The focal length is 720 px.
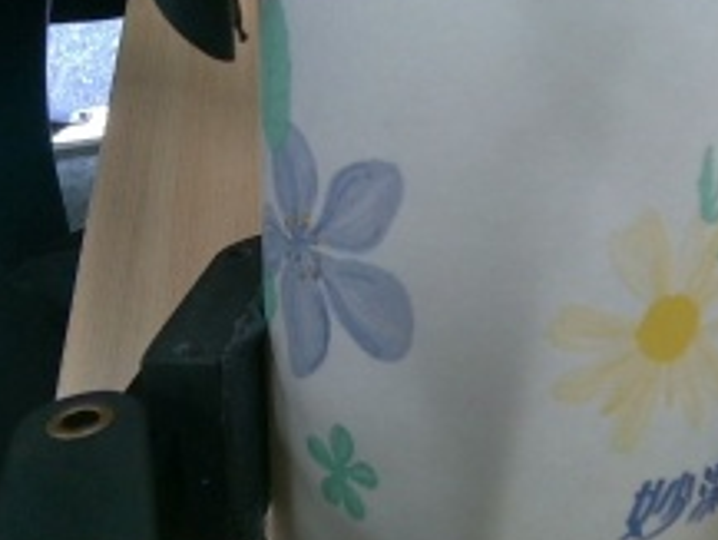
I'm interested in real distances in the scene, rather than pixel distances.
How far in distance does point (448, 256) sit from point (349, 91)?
16mm

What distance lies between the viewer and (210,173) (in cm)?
28.6

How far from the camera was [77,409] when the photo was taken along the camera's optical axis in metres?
0.071

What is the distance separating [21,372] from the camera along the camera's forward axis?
0.983ft

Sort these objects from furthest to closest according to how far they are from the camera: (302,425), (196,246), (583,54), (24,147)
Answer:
(24,147), (196,246), (302,425), (583,54)

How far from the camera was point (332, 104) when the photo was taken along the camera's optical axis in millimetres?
62

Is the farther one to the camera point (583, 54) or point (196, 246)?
point (196, 246)

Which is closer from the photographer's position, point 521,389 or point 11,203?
point 521,389

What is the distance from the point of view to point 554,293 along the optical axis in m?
0.059

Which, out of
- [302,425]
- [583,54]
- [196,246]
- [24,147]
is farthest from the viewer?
[24,147]

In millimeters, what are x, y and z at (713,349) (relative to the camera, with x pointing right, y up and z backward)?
(33, -7, -64)

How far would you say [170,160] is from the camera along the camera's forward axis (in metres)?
0.293

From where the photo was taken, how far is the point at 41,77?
1.423 feet

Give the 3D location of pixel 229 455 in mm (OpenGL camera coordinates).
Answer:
(-13, -19, -75)

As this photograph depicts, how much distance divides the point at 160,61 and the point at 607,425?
0.320 meters

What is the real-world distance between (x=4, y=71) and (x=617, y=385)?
1.407ft

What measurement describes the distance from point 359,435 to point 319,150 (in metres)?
0.027

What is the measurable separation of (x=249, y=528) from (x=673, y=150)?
59 mm

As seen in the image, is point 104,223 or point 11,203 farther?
point 11,203

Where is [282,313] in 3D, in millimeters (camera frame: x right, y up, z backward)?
(-7, -4, -74)

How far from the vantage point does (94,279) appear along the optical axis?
25.8 cm

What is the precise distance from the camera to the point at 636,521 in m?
0.067

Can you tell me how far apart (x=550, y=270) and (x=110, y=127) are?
288 millimetres
